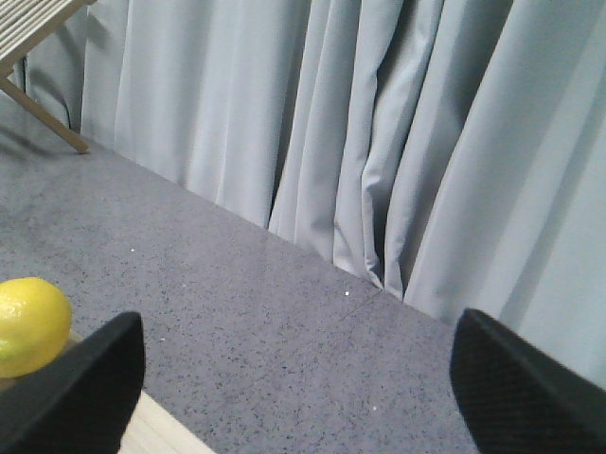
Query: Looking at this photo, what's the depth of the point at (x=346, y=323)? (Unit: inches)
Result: Looks like 20.4 in.
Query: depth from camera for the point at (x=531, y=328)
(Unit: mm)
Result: 534 mm.
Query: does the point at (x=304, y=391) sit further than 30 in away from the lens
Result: No.
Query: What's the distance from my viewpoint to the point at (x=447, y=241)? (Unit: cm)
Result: Roughly 53.5 cm from the viewpoint.
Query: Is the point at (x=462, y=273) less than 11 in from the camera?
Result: No.
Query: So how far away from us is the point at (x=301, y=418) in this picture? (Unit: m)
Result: 0.380 m or so.
